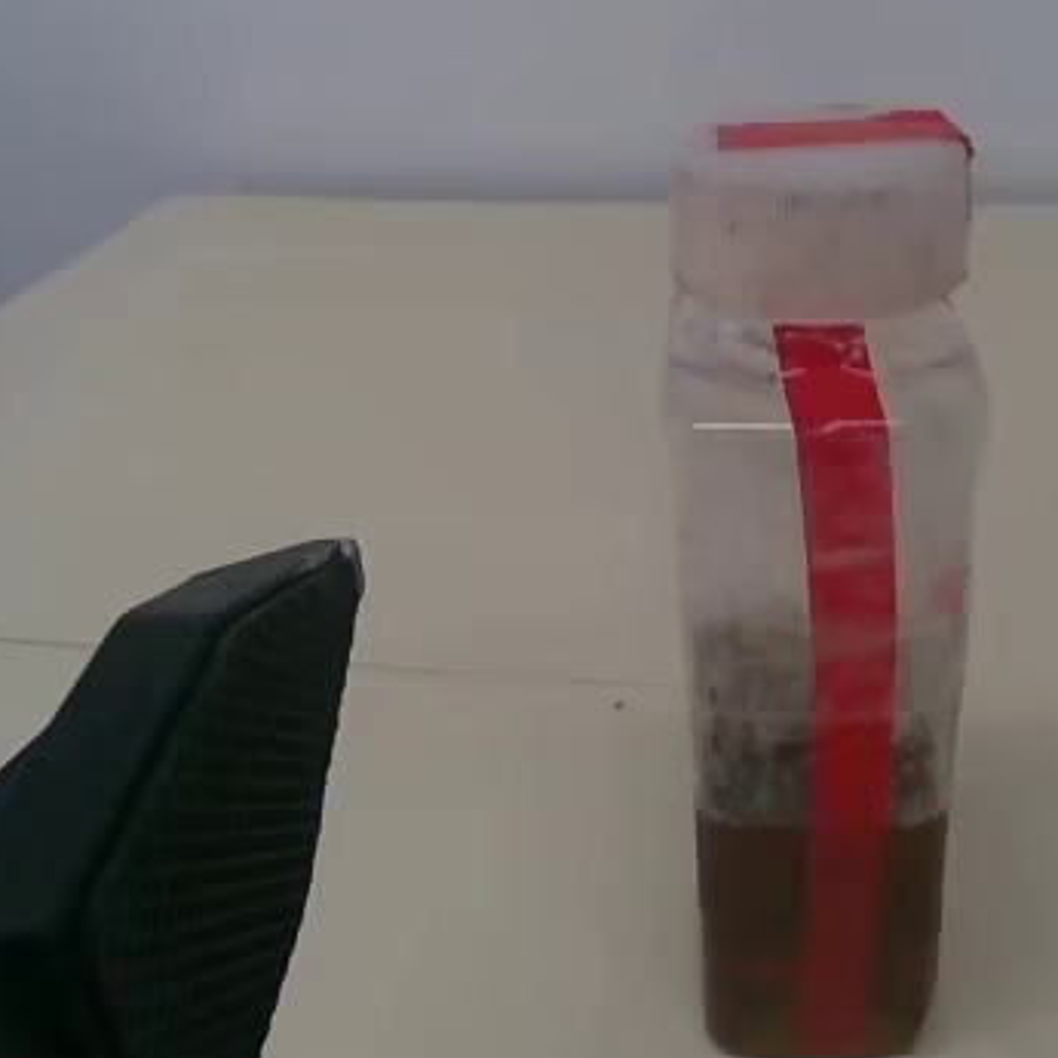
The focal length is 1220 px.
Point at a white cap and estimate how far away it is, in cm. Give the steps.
Position in the image: (814, 219)
Opposite edges: (676, 214), (967, 214)
Size in pixels = 967 - 676 = 291 px
Actual size: about 3.7 cm
Depth = focal length * actual size / size in pixels = 1220 * 3.7 / 291 = 15.5 cm
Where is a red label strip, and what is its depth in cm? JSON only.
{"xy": [823, 357], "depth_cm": 15.2}
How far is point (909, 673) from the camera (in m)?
0.172
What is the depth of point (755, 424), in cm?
15.3
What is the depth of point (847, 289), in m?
0.150
